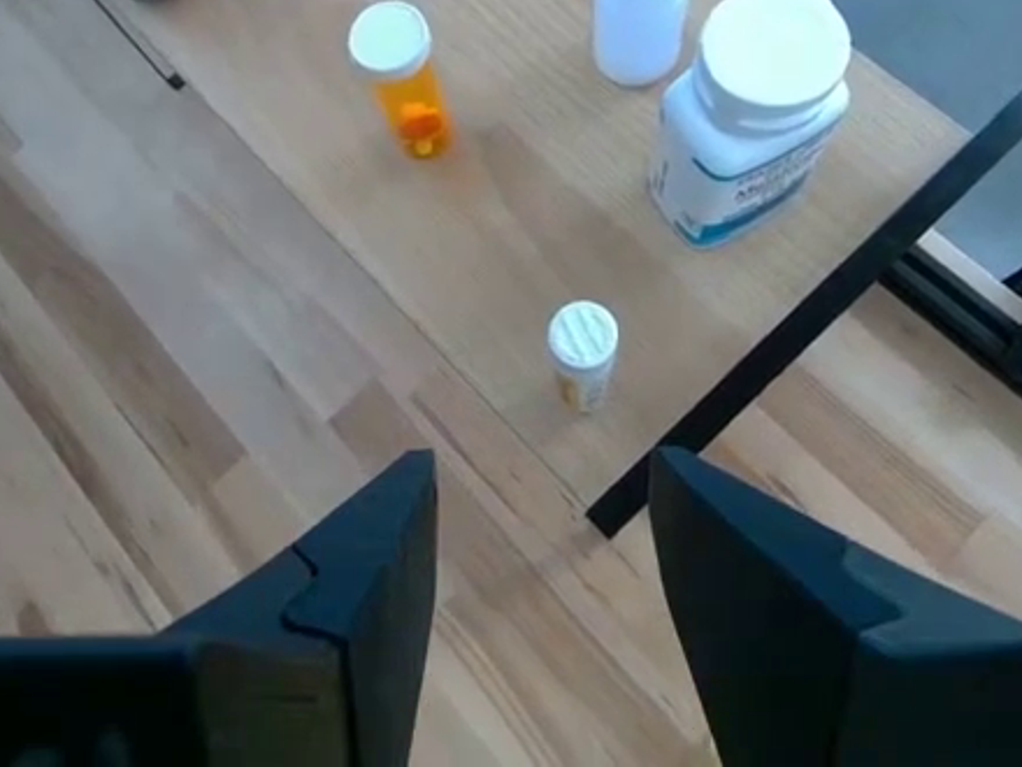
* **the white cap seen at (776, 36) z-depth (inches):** 7.9
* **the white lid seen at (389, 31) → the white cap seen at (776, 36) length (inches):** 4.7
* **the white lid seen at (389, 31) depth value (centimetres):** 24.4
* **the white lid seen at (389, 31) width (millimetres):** 27
